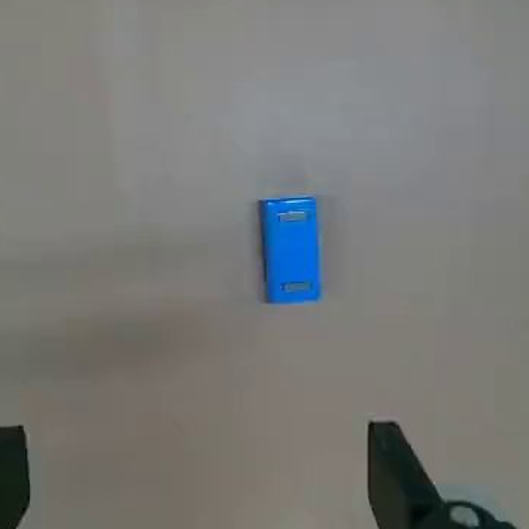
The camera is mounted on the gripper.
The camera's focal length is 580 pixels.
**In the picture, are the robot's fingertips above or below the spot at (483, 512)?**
Above.

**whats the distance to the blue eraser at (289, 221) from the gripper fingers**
439 mm.

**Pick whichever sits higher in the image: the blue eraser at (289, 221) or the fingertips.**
The blue eraser at (289, 221).

